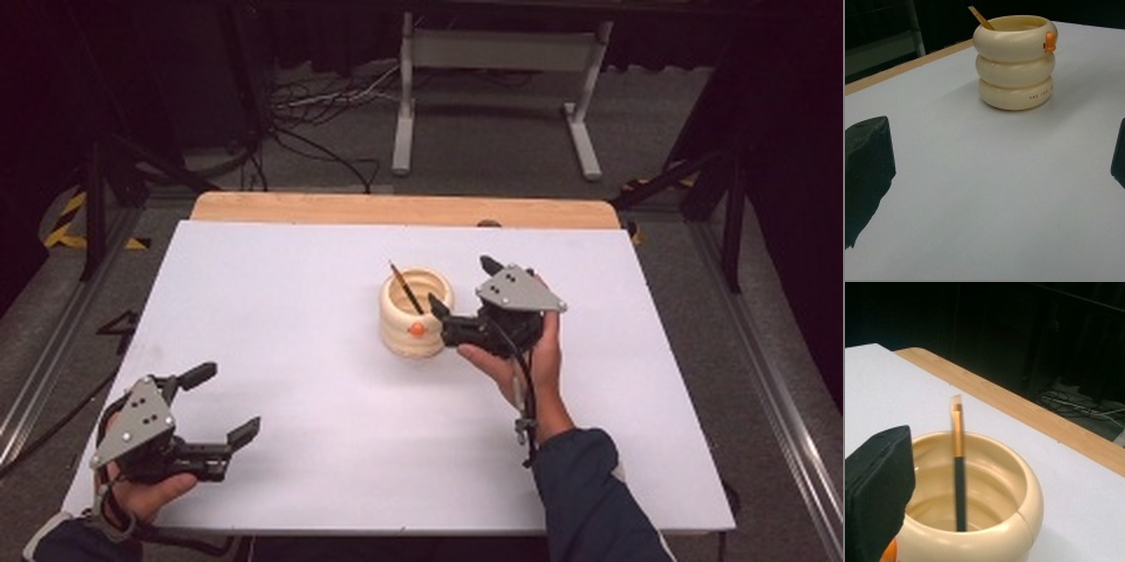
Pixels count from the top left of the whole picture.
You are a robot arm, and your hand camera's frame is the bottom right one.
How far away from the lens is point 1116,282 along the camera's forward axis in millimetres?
1751

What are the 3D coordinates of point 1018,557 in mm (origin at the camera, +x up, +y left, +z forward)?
(-71, -18, 150)

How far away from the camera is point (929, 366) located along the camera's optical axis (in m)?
0.563

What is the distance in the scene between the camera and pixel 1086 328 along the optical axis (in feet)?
6.386

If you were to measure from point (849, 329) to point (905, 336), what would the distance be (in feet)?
0.900

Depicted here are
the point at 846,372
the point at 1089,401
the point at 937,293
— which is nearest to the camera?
the point at 846,372

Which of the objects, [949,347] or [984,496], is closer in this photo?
[984,496]

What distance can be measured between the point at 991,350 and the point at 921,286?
21.40 inches

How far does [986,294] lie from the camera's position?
1.545m

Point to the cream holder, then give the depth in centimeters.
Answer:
[988,529], 14.0 centimeters

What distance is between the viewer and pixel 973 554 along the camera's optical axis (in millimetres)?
135

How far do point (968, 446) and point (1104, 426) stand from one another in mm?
1822

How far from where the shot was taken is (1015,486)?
202mm

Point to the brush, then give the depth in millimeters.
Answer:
[959, 465], 187 millimeters

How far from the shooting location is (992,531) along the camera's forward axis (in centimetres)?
14.0

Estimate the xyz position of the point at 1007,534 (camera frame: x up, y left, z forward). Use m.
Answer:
(-0.055, -0.011, 0.142)

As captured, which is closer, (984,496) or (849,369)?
(984,496)

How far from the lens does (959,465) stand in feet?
0.615

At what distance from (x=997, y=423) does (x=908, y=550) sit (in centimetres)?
28.0
